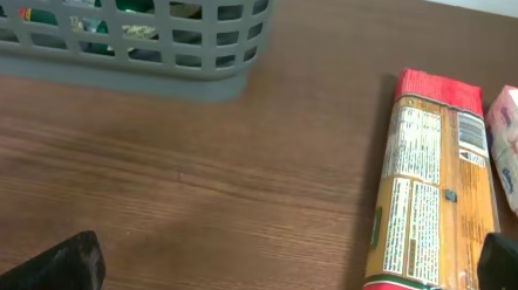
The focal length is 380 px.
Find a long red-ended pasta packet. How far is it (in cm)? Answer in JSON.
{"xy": [434, 222], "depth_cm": 24.8}
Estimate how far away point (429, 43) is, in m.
0.49
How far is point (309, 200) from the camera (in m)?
0.28
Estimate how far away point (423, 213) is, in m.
0.25
